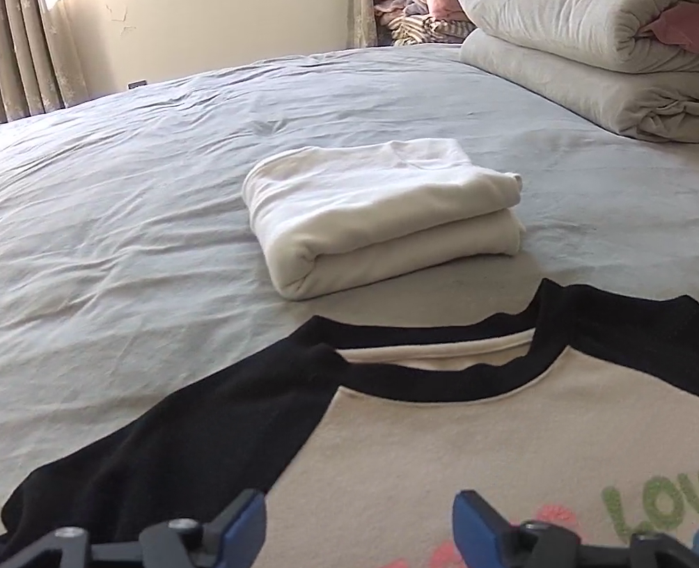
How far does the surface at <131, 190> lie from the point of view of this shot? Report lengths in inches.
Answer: About 21.7 in.
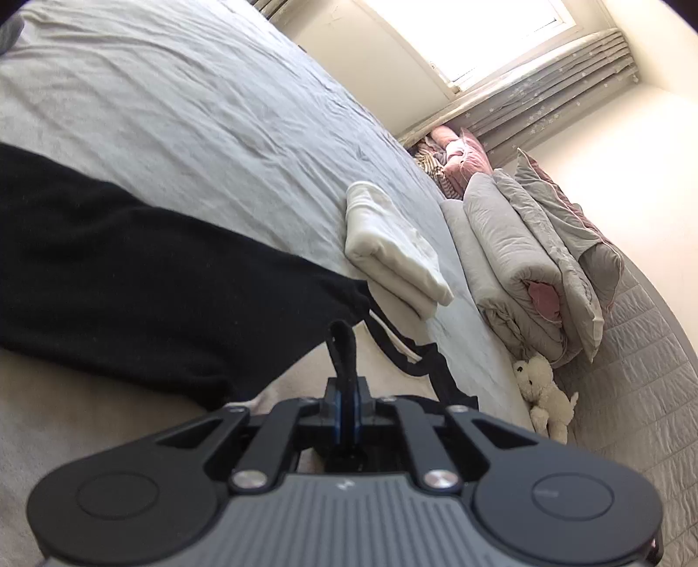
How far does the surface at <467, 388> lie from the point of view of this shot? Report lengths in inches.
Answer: About 19.1 in.
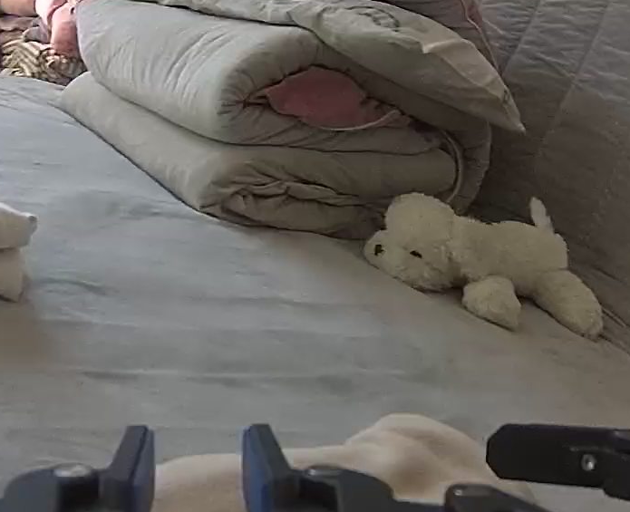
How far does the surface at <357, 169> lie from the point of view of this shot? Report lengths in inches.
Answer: About 36.3 in.
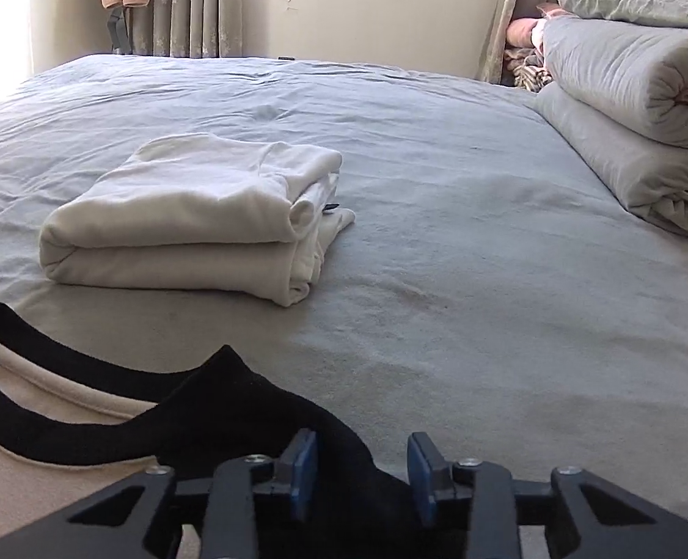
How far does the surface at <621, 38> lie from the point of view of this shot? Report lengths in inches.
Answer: About 19.3 in.
